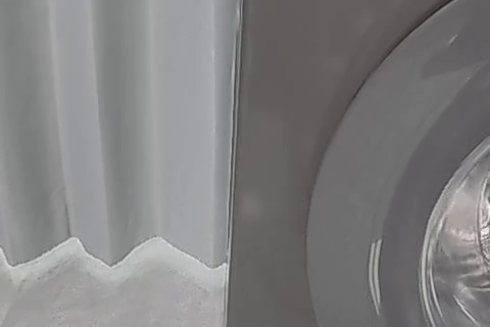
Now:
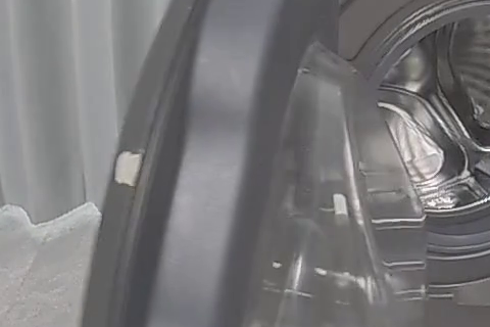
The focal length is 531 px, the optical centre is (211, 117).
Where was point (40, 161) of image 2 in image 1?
[16, 191]
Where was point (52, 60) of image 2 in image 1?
[26, 82]
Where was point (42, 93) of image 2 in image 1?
[15, 120]
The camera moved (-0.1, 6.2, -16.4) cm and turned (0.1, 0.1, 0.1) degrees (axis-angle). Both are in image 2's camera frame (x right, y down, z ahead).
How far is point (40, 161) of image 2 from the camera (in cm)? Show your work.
In image 1: (16, 191)
Lens distortion: too large to triangulate
Depth by eye ≈ 117.7 cm
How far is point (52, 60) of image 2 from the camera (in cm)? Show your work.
In image 1: (26, 82)
Lens distortion: too large to triangulate
Depth by eye ≈ 112.2 cm
